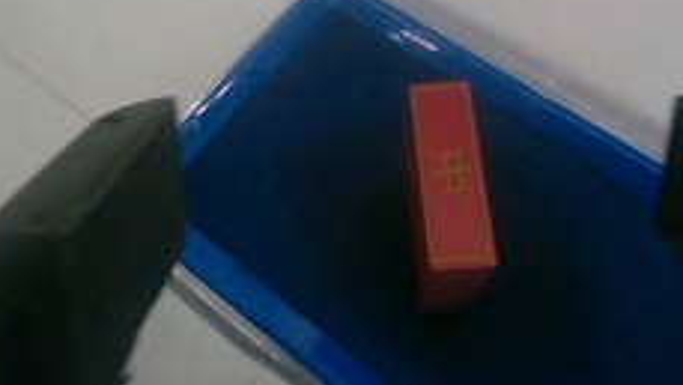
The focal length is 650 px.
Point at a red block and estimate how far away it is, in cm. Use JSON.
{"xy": [454, 231], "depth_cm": 10.2}
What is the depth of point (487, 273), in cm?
10.3
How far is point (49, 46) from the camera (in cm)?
19.0
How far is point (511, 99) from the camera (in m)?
0.157
